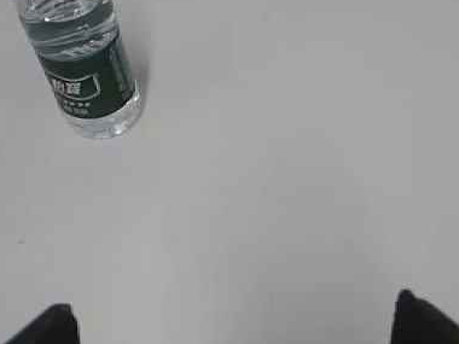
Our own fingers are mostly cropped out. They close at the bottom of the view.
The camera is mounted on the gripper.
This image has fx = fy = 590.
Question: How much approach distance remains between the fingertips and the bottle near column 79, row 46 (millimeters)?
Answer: 286

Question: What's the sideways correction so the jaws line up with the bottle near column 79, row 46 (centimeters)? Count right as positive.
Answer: -9.2

